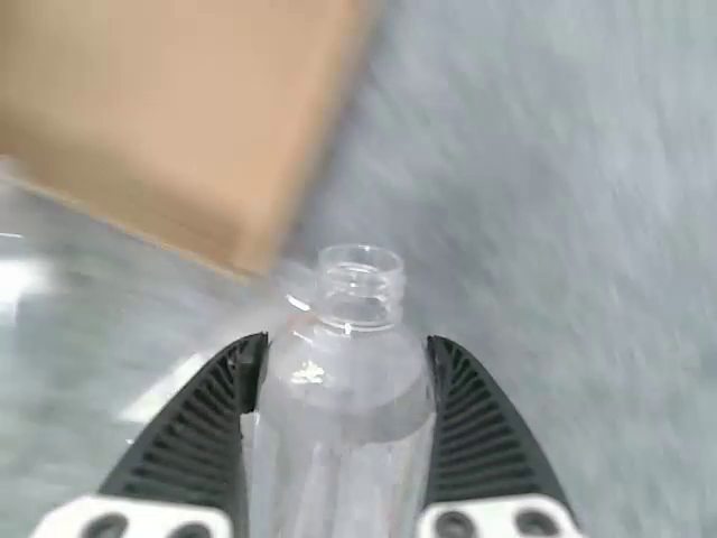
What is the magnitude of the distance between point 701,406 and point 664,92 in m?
0.177

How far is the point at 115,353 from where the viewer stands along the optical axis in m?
0.218

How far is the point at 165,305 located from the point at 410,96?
15.3 centimetres

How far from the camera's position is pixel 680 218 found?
285 millimetres

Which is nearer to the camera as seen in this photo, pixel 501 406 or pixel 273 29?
pixel 501 406

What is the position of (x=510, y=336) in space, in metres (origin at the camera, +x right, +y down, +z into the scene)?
(0.073, 0.034, 0.259)

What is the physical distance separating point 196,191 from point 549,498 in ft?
0.638

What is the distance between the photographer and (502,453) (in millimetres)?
90

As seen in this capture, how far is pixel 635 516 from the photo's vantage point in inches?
10.71

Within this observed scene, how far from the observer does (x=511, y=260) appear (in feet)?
0.857

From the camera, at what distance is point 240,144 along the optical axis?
232 millimetres

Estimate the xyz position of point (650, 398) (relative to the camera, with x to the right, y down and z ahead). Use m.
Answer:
(0.154, 0.070, 0.276)

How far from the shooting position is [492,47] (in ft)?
0.860

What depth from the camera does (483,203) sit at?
0.258 metres

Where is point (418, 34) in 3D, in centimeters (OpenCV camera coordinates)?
(2.5, -11.8, 25.4)

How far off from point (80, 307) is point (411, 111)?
176 millimetres

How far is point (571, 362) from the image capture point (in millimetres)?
267

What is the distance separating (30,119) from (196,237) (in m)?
0.086

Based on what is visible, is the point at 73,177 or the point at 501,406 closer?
the point at 501,406

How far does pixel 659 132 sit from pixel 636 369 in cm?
13.2
